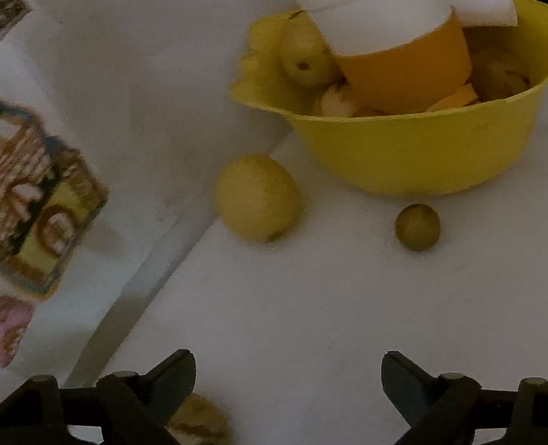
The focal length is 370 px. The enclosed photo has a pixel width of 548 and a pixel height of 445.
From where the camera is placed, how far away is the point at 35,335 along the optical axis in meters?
0.20

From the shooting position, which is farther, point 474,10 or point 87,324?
point 87,324

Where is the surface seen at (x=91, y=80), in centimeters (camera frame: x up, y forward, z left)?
(8.5, 19.2, 10.6)

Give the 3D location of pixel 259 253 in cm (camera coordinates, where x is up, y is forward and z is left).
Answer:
(-2.1, 25.9, 1.0)

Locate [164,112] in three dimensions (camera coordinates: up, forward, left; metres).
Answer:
(0.073, 0.235, 0.071)

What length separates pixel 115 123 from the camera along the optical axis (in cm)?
21.1

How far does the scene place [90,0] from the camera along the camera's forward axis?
174 millimetres

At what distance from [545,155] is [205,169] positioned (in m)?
0.24

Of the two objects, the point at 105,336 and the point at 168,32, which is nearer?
the point at 168,32

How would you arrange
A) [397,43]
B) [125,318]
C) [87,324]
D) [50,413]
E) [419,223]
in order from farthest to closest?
[125,318]
[87,324]
[419,223]
[397,43]
[50,413]

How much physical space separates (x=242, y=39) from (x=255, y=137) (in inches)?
3.18

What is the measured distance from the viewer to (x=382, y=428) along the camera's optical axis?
6.33 inches

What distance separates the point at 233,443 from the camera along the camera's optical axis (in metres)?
0.18

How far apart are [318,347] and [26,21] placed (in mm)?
246

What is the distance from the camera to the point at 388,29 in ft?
0.55

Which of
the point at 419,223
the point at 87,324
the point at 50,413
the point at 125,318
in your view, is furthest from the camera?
the point at 125,318

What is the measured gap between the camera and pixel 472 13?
0.18 metres

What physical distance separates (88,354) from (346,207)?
20.7cm

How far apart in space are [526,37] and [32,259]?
0.33 meters

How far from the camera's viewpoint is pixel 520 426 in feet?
0.18

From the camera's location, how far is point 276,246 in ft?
0.84

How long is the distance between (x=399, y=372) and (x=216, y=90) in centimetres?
22.4

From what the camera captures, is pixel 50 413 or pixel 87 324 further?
pixel 87 324
